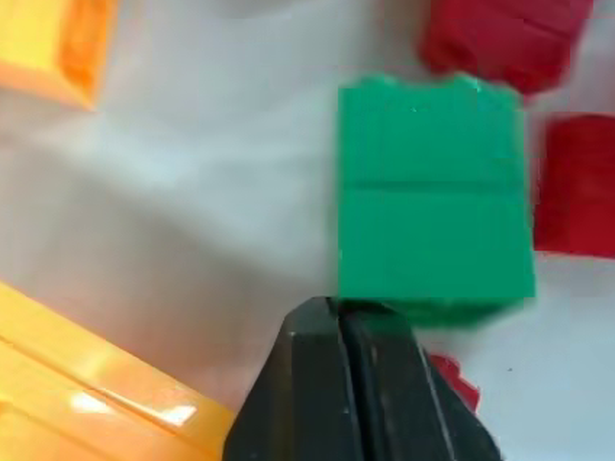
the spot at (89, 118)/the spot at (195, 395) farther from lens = The spot at (89, 118).
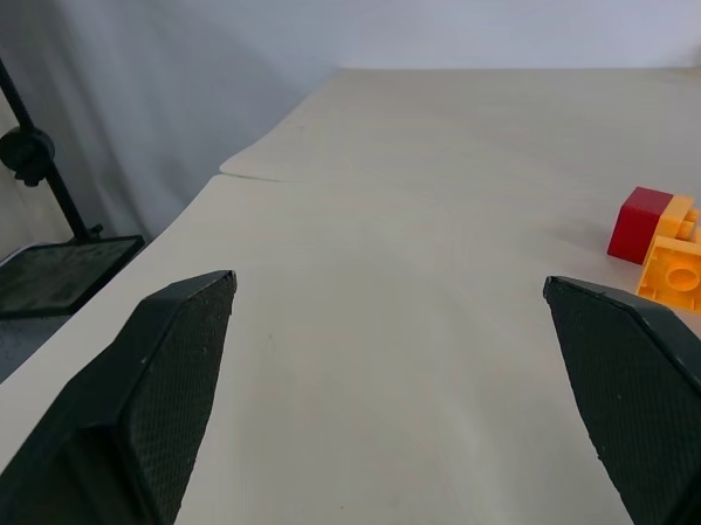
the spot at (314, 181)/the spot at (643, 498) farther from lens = The spot at (314, 181).
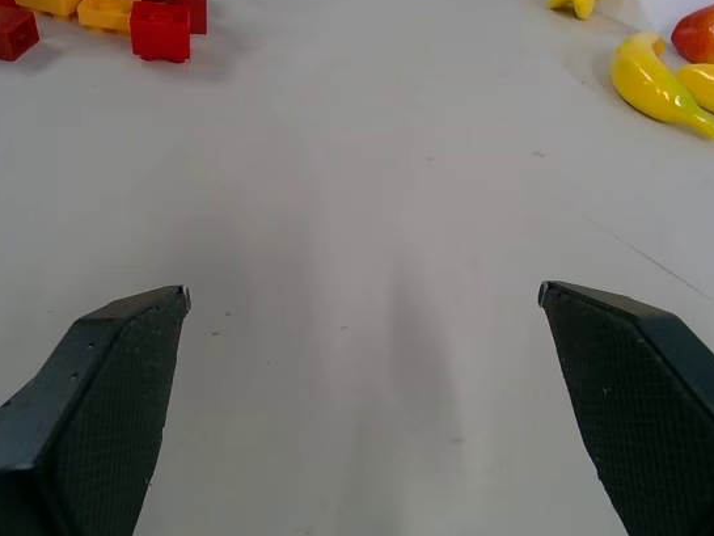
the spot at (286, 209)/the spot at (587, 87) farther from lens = The spot at (587, 87).
